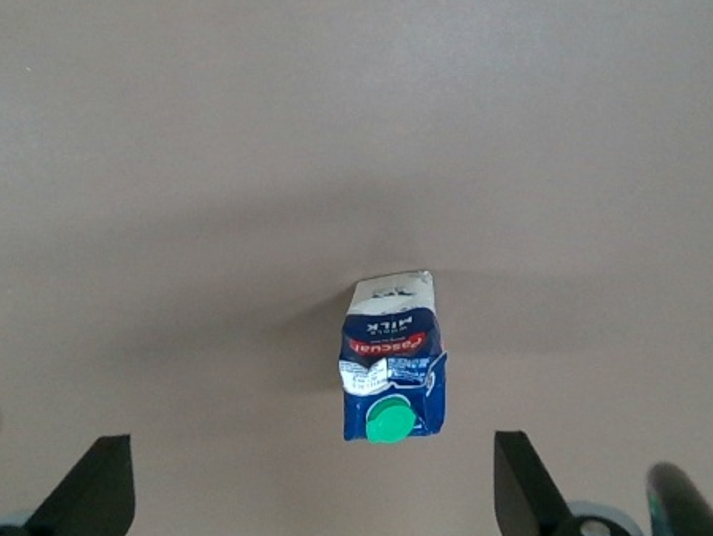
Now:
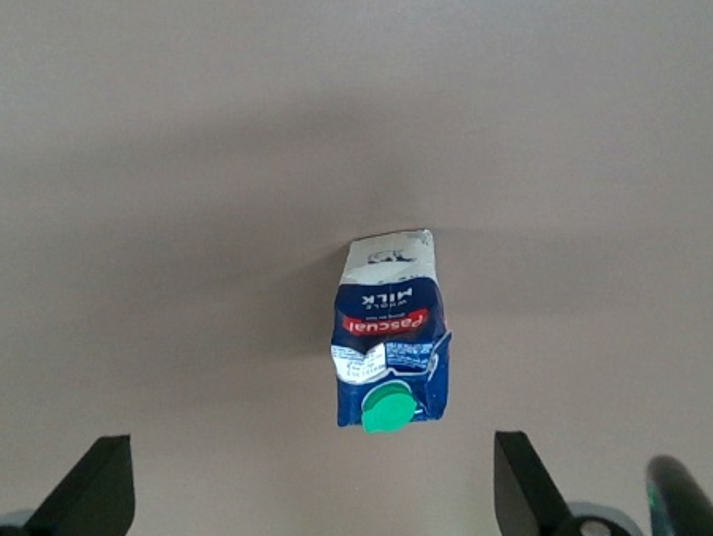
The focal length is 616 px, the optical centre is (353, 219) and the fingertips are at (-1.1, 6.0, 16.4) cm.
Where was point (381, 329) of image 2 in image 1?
[383, 350]
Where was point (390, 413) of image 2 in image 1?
[392, 424]
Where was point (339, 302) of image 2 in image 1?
[346, 328]
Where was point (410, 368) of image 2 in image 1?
[409, 382]
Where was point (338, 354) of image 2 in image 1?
[345, 368]
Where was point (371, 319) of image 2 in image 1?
[375, 342]
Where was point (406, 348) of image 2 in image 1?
[405, 362]
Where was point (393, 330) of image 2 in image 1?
[394, 350]
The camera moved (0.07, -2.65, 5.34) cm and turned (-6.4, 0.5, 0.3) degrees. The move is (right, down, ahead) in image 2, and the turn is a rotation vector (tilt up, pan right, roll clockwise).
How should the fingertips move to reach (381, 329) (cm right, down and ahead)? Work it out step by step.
Same point in image 1: (383, 350)
Lens distortion: small
Without the rotation = (383, 350) rotated by (6.4, -0.5, -0.3) degrees = (378, 279)
Parallax in y = 279 − 329 = -50 px
Pixels from centre = 279 − 219 = 60 px
Depth = (focal length × move down − pixels from centre × move ahead) ÷ parallax = (616 × (-2.65) − 60 × 5.34) ÷ (-50) = (-1632.4 − 320.4) ÷ (-50) = -1952.8 ÷ (-50) = 39.1 cm
Right of the camera = (x − centre x) × depth ÷ focal length = (381 − 353) × 39.1 ÷ 616 = 1.8 cm
Down from the camera = (y − centre y) × depth ÷ focal length = (329 − 219) × 39.1 ÷ 616 = 7.0 cm
From the fingertips = (right, down, depth) − fingertips = (1.8, 7.0, 39.1) − (-1.1, 6.0, 16.4) = (2.9, 1.0, 22.7) cm
If I closed now, would that point be between the fingertips? no
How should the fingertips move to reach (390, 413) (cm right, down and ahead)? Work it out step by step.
Same point in image 1: (392, 424)
Lens distortion: small
Without the rotation = (392, 424) rotated by (6.4, -0.5, -0.3) degrees = (386, 350)
Parallax in y = 350 − 413 = -63 px
Pixels from centre = 350 − 219 = 131 px
Depth = (focal length × move down − pixels from centre × move ahead) ÷ parallax = (616 × (-2.65) − 131 × 5.34) ÷ (-63) = (-1632.4 − 699.54) ÷ (-63) = -2331.94 ÷ (-63) = 37.0 cm
Right of the camera = (x − centre x) × depth ÷ focal length = (390 − 353) × 37.0 ÷ 616 = 2.2 cm
Down from the camera = (y − centre y) × depth ÷ focal length = (413 − 219) × 37.0 ÷ 616 = 11.7 cm
From the fingertips = (right, down, depth) − fingertips = (2.2, 11.7, 37.0) − (-1.1, 6.0, 16.4) = (3.3, 5.7, 20.6) cm
If I closed now, would that point be between the fingertips? no
